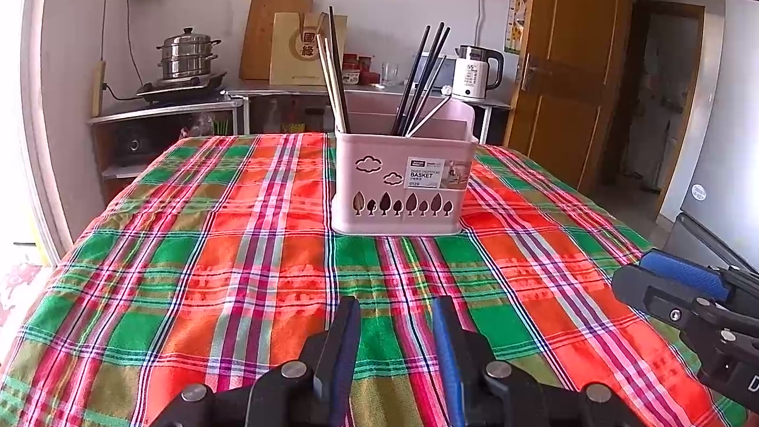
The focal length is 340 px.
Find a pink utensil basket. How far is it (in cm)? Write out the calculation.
Pixel: (395, 185)
Opposite edges: (336, 161), (470, 170)
Apparent size = √((470 - 336)² + (170 - 161)²) = 134 px
Physical size ≈ 13.9 cm
Depth = focal length · physical size / apparent size = 340 · 13.9 / 134 = 35.3 cm
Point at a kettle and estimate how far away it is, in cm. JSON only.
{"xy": [471, 84], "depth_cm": 129.2}
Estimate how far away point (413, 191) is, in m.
0.349
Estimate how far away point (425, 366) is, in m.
0.216
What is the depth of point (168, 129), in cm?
114.5
